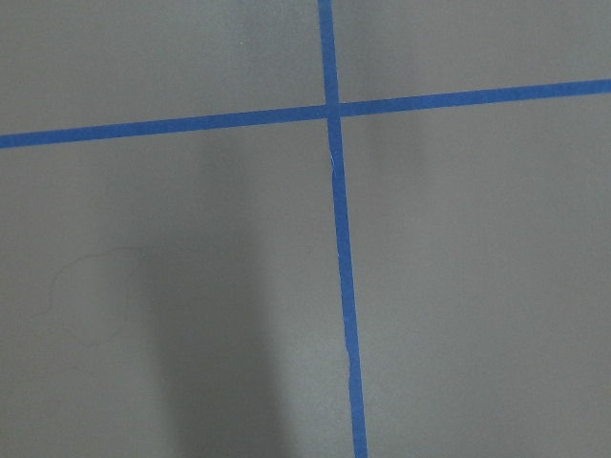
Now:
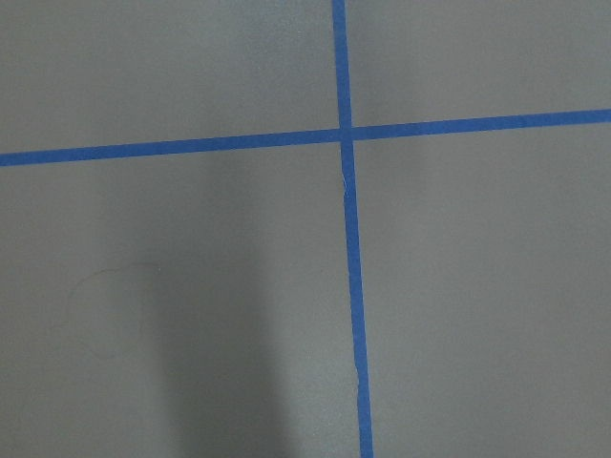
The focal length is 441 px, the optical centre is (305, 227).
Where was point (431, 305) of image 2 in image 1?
[424, 286]
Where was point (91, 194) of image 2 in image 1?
[71, 177]
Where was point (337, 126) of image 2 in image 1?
[323, 102]
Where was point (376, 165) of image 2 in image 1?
[365, 142]
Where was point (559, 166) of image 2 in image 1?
[554, 140]
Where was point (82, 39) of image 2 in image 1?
[58, 17]
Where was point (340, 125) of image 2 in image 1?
[326, 101]
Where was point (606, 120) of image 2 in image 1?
[602, 91]
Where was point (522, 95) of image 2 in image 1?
[515, 67]
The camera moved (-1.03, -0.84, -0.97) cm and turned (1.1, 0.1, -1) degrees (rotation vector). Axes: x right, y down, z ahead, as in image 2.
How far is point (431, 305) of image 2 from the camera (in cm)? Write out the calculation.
Same point in image 1: (424, 286)
Lens distortion: small
Without the rotation = (424, 286) rotated by (-1.1, -0.1, 1) degrees = (422, 297)
Disparity in x = 422 − 431 = -9 px, too small to triangulate
Estimated depth ≈ 34.7 cm
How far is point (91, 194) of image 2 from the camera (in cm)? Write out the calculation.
Same point in image 1: (71, 177)
Lens distortion: small
Without the rotation = (71, 177) rotated by (-1.1, -0.1, 1) degrees = (71, 181)
Disparity in x = 71 − 91 = -20 px
Pixels from centre = 71 − 305 = -234 px
Depth = (focal length × move right − pixels from centre × move ahead) ÷ disparity = (441 × (-1.03) − (-234) × (-0.97)) ÷ (-20) = (-454.23 − 226.98) ÷ (-20) = -681.21 ÷ (-20) = 34.1 cm
